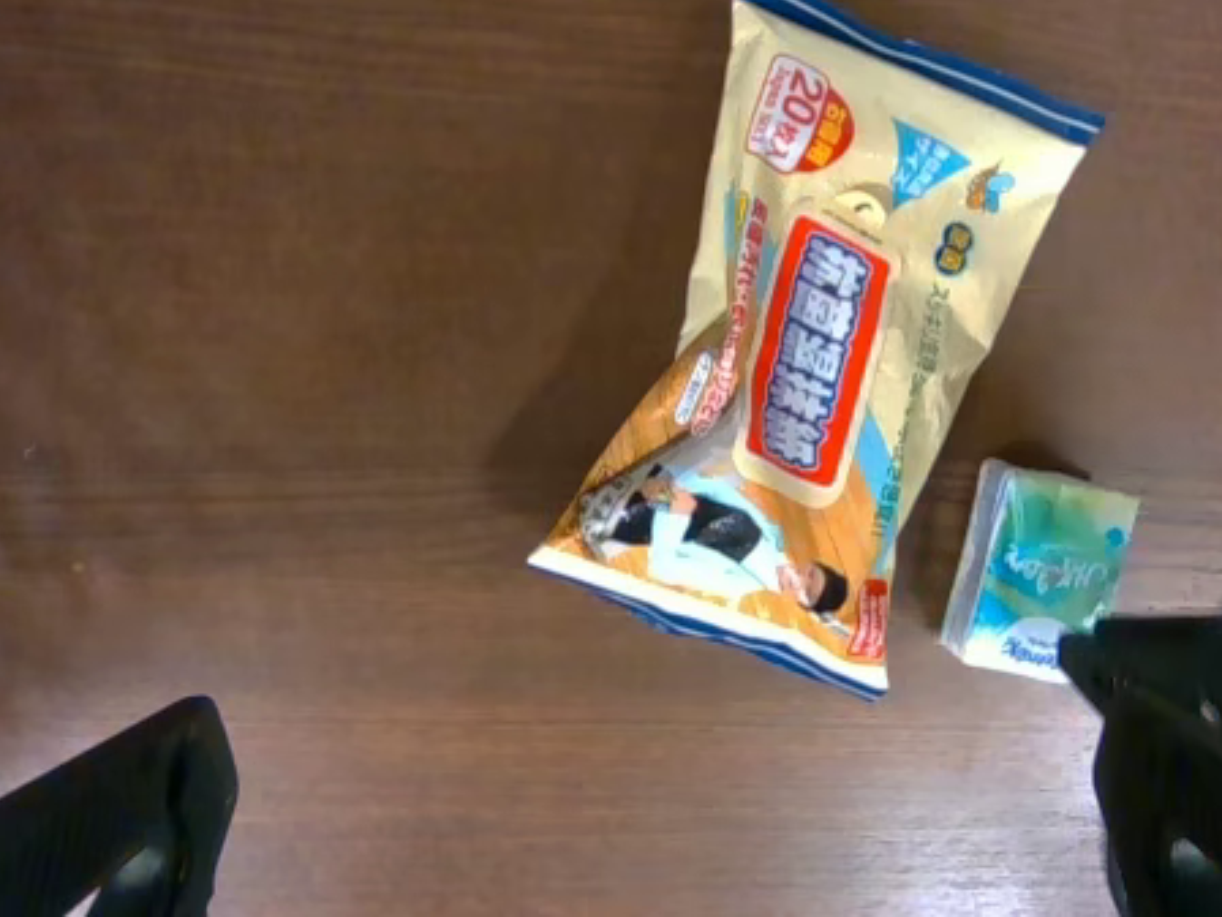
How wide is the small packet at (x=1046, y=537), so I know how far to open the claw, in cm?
Around 5.5 cm.
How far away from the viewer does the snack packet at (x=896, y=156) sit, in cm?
Around 30.3 cm.
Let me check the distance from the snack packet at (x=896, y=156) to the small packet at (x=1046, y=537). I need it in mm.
Around 146 mm.
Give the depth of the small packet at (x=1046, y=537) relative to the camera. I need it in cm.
Around 31.9 cm.
